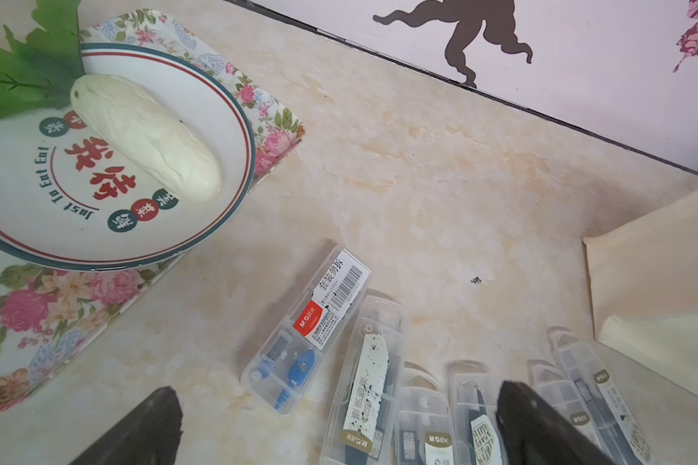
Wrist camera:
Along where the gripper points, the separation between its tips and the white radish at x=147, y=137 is 17.1 cm.
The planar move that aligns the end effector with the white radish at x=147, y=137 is 13.1 cm left and 2.9 cm up.
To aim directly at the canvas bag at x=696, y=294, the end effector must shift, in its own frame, down.
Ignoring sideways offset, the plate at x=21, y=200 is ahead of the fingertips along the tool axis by 14.6 cm.
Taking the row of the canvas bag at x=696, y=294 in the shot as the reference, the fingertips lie below it.
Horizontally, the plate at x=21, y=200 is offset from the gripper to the left.
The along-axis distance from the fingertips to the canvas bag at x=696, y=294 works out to 17.5 cm.
